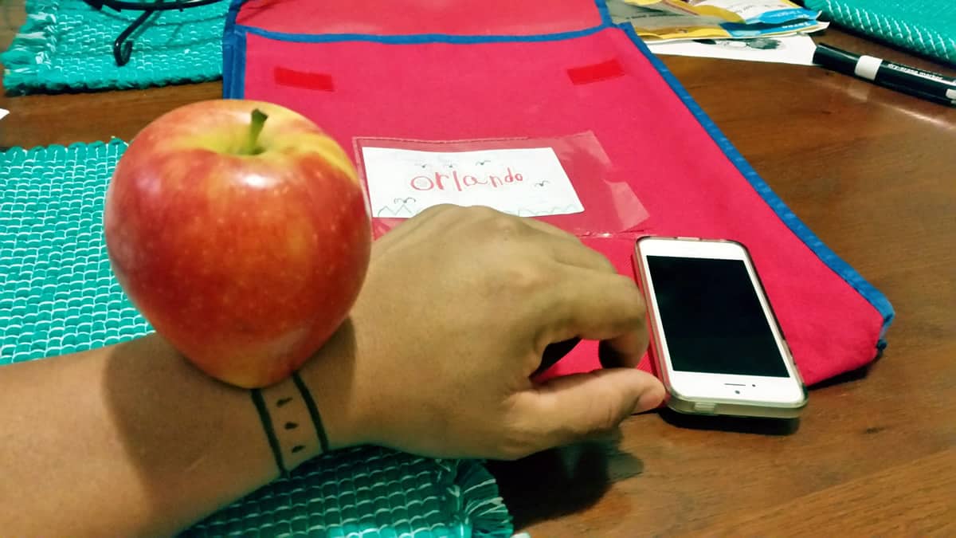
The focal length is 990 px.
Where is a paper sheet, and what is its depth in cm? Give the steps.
Position in the image: (468, 181)
Edges: (365, 177), (573, 189)
Size in pixels = √((573 - 365)² + (189 - 177)²) = 208 px
Real size ≈ 10.0 cm
Depth = focal length · real size / size in pixels = 990 · 10.0 / 208 = 47.6 cm
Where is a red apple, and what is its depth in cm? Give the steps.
Position in the image: (238, 234)
Edges: (186, 105), (292, 370)
Size in pixels = √((292 - 186)² + (370 - 105)²) = 285 px
Real size ≈ 7.9 cm
Depth = focal length · real size / size in pixels = 990 · 7.9 / 285 = 27.4 cm
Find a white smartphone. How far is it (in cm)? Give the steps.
Position in the image: (715, 330)
Edges: (654, 237), (766, 417)
Size in pixels = √((766 - 654)² + (417 - 237)²) = 212 px
Real size ≈ 8.3 cm
Depth = focal length · real size / size in pixels = 990 · 8.3 / 212 = 38.8 cm
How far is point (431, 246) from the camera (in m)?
0.337
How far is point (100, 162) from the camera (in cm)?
47.1
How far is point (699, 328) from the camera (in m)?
0.387
